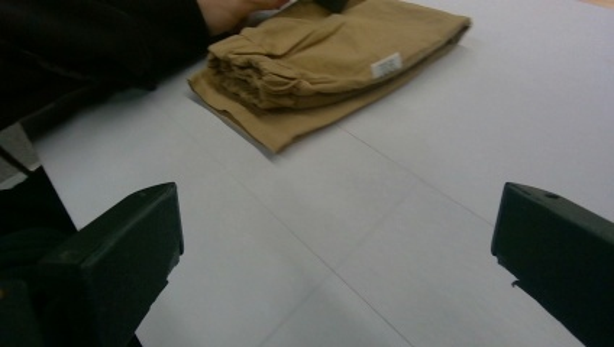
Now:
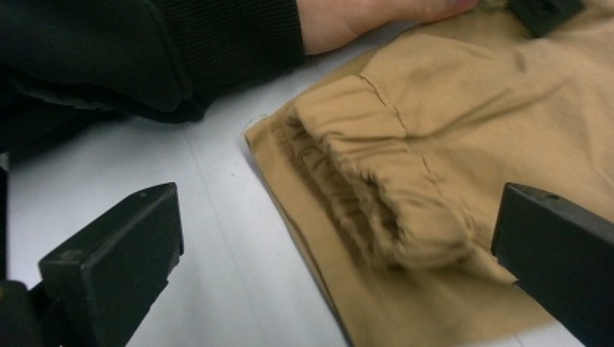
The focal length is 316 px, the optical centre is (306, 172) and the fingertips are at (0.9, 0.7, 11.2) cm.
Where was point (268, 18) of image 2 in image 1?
[186, 17]
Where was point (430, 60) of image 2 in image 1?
[275, 25]
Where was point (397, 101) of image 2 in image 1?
[260, 41]
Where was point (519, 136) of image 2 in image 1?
[325, 49]
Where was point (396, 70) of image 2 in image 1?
[257, 29]
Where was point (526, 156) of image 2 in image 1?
[328, 55]
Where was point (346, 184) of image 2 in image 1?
[243, 80]
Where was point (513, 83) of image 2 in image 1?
[316, 27]
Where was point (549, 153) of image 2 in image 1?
[339, 53]
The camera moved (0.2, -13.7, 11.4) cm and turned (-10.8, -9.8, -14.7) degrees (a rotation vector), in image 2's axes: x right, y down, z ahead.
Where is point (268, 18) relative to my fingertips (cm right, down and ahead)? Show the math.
Match in image 1: (186, 17)
Lens distortion: small
Without the rotation = (186, 17) rotated by (10.8, 9.8, 14.7) degrees = (287, -78)
Disparity in y = -78 − 18 = -96 px
Pixels from centre = -78 − 172 = -250 px
Depth = (focal length × move down − pixels from centre × move ahead) ÷ disparity = (316 × (-13.7) − (-250) × 11.4) ÷ (-96) = (-4329.2 − (-2850)) ÷ (-96) = -1479.2 ÷ (-96) = 15.4 cm
Right of the camera = (x − centre x) × depth ÷ focal length = (268 − 306) × 15.4 ÷ 316 = -1.9 cm
Down from the camera = (y − centre y) × depth ÷ focal length = (18 − 172) × 15.4 ÷ 316 = -7.5 cm
Offset = (right, down, depth) − fingertips = (-1.9, -7.5, 15.4) − (0.9, 0.7, 11.2) = (-2.8, -8.2, 4.2) cm
Between the fingers? no
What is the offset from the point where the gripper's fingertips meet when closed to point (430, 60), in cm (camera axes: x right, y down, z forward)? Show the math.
Match in image 1: (275, 25)
Lens distortion: small
Without the rotation = (275, 25) rotated by (10.8, 9.8, 14.7) degrees = (380, -53)
Disparity in y = -53 − 60 = -113 px
Pixels from centre = -53 − 172 = -225 px
Depth = (focal length × move down − pixels from centre × move ahead) ÷ disparity = (316 × (-13.7) − (-225) × 11.4) ÷ (-113) = (-4329.2 − (-2565)) ÷ (-113) = -1764.2 ÷ (-113) = 15.6 cm
Right of the camera = (x − centre x) × depth ÷ focal length = (430 − 306) × 15.6 ÷ 316 = 6.1 cm
Down from the camera = (y − centre y) × depth ÷ focal length = (60 − 172) × 15.6 ÷ 316 = -5.5 cm
Offset = (right, down, depth) − fingertips = (6.1, -5.5, 15.6) − (0.9, 0.7, 11.2) = (5.2, -6.2, 4.4) cm
Between the fingers? no
